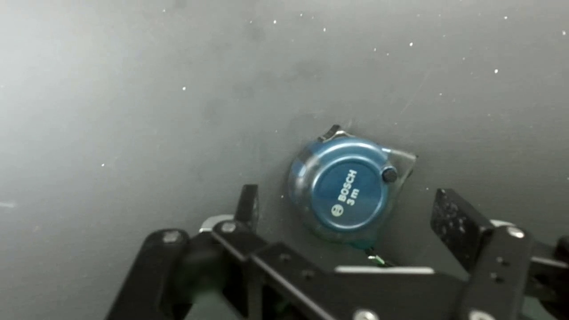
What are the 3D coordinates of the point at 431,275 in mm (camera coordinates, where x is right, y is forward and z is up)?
(43, 96, -34)

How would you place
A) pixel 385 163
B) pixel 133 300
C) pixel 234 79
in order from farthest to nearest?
pixel 234 79 > pixel 385 163 > pixel 133 300

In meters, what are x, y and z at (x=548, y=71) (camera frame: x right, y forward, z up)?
(0.163, 0.203, 0.056)

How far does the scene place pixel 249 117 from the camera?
198 mm

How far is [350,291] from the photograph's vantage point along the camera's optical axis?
79 mm

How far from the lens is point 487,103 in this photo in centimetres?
20.5

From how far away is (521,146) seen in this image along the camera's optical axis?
0.695ft

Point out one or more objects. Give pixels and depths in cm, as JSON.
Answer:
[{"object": "round black stud", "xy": [389, 174], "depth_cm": 17.1}]

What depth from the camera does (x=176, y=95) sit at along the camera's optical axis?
0.633 feet

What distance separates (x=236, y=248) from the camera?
0.340 ft

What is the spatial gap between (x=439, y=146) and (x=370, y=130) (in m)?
0.047

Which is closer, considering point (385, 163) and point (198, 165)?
point (385, 163)

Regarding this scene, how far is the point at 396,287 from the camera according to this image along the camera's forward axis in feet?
0.297

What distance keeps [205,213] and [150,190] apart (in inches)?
1.46

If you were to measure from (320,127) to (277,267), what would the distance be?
126mm

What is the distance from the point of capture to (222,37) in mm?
188

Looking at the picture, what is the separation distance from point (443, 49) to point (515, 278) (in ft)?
0.499

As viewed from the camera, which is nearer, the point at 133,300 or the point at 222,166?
the point at 133,300
